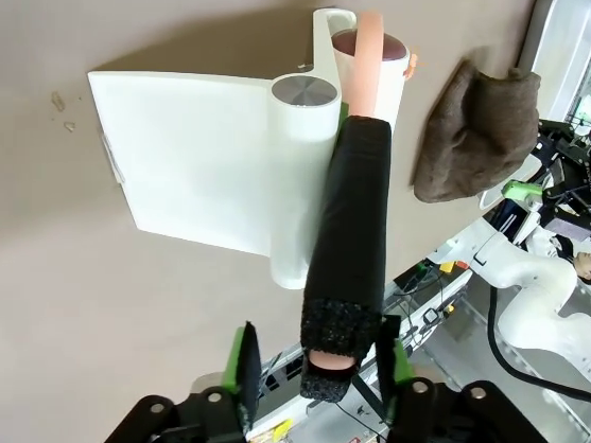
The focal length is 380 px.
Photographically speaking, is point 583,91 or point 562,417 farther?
point 562,417

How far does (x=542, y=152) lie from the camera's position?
0.351 meters

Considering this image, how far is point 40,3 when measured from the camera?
11.3 centimetres

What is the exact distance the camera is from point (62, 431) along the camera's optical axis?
32.3 cm

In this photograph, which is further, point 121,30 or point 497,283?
point 497,283

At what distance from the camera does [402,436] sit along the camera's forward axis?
79 millimetres

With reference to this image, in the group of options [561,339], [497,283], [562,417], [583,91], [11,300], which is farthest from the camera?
[562,417]

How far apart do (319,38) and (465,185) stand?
0.297 metres

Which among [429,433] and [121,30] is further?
[121,30]

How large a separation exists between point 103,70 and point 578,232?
43.8cm

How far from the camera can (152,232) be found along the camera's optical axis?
234mm

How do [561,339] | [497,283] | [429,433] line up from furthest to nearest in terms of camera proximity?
[497,283] > [561,339] > [429,433]

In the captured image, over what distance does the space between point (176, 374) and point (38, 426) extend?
16.8cm

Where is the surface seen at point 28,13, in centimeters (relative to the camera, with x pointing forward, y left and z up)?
(11.2, 10.7, 8.4)

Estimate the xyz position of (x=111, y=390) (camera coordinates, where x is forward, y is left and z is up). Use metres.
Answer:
(0.327, 0.181, -0.169)

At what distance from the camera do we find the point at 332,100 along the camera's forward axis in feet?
0.409

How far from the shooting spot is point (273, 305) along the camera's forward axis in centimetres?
40.0

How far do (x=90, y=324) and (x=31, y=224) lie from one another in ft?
0.358

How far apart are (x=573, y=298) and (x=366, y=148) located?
4.307 metres

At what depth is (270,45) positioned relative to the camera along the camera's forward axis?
0.196 meters

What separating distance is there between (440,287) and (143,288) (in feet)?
3.560

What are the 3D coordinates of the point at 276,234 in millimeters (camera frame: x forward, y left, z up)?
(174, 9, -6)

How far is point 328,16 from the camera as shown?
0.637 feet
